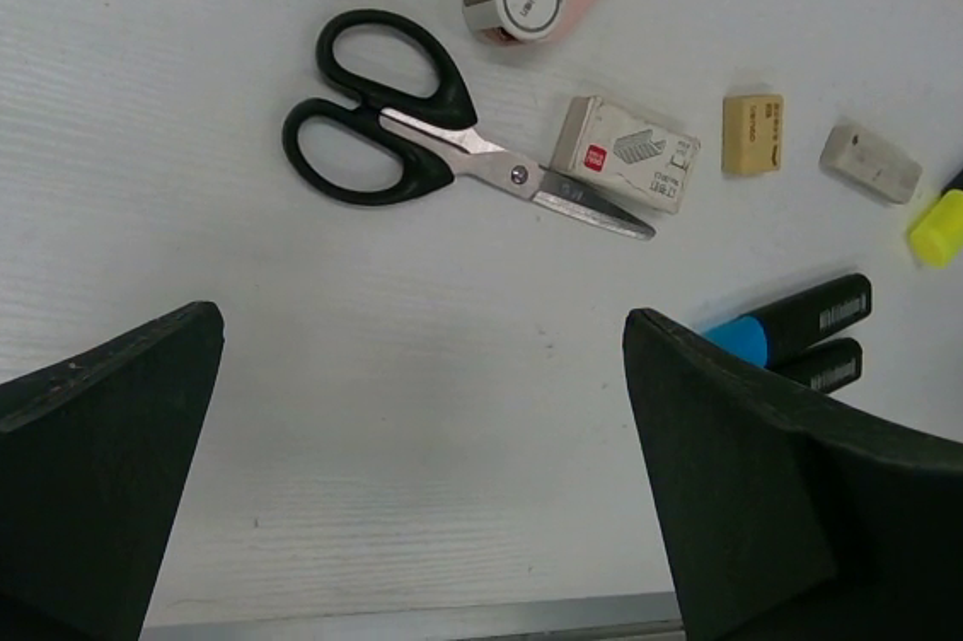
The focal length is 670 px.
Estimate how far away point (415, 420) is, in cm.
25.9
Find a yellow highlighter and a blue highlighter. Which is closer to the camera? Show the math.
Yellow highlighter: at (955, 219), depth ≈ 32.8 cm
Blue highlighter: at (769, 334), depth ≈ 29.7 cm
Depths: 29.7 < 32.8
Answer: blue highlighter
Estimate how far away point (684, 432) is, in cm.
11.2
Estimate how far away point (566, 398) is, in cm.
28.3
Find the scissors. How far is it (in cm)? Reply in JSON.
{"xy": [428, 133], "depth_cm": 23.2}
